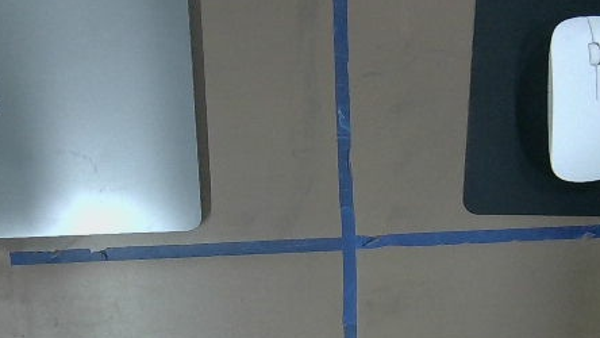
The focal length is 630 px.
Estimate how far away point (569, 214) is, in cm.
46.4
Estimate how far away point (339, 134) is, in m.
0.452
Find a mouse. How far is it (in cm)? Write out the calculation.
Position in the image: (592, 99)
Edge pixels: (592, 16), (592, 181)
Size in the image = 181 - 16 = 165 px
Physical size ≈ 11.2 cm
Distance from the camera = focal length * physical size / size in the image = 630 * 11.2 / 165 = 42.8 cm
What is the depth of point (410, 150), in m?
0.454
